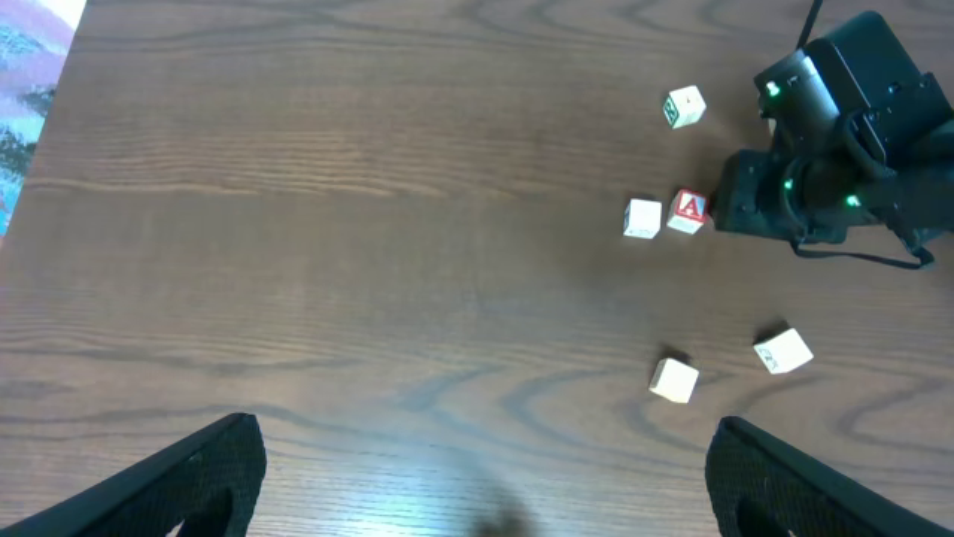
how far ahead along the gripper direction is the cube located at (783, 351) 0.288 m
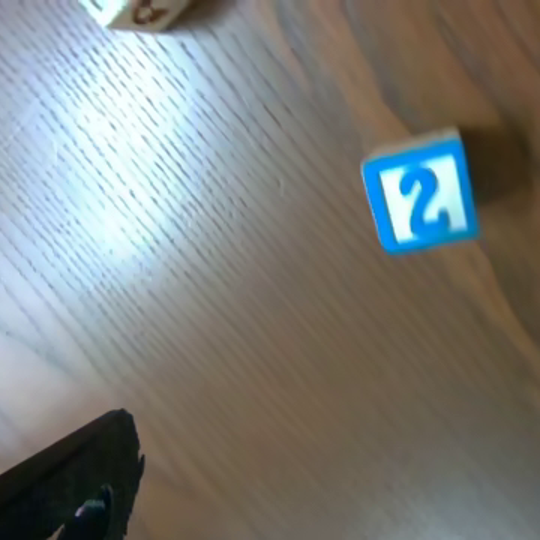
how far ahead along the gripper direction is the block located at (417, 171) 0.069 m
